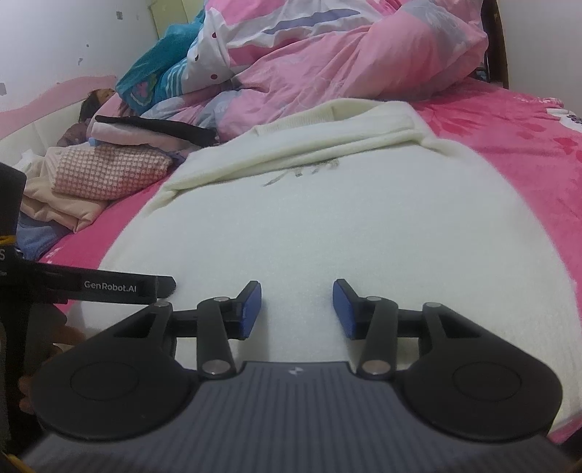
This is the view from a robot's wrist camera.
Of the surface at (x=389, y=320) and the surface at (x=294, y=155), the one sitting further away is the surface at (x=294, y=155).
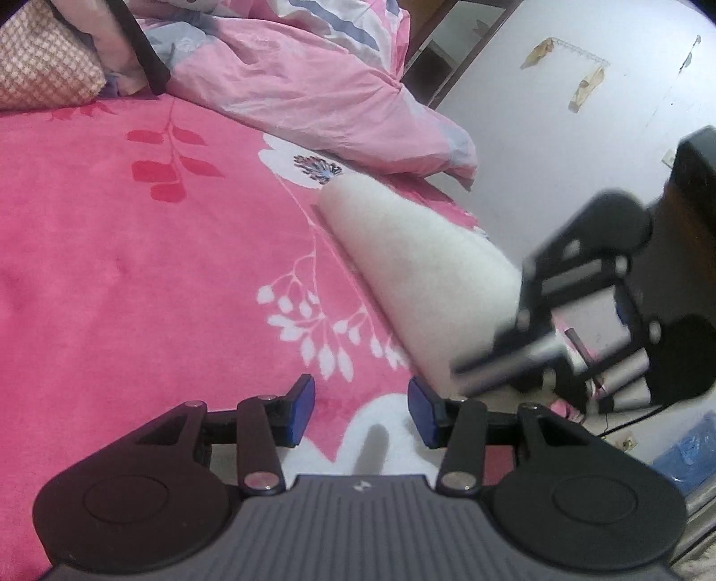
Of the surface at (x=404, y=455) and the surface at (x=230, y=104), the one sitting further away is the surface at (x=230, y=104).
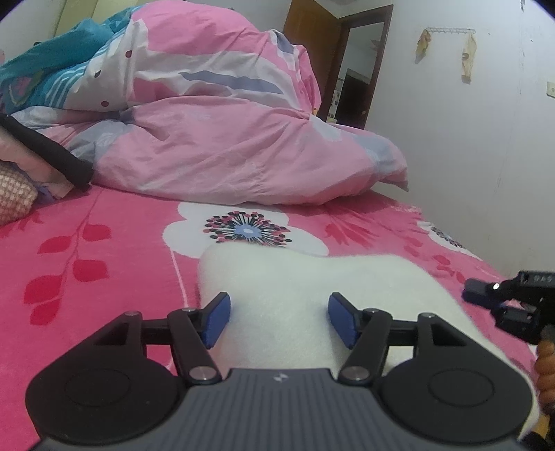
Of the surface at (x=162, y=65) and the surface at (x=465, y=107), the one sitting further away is the surface at (x=465, y=107).
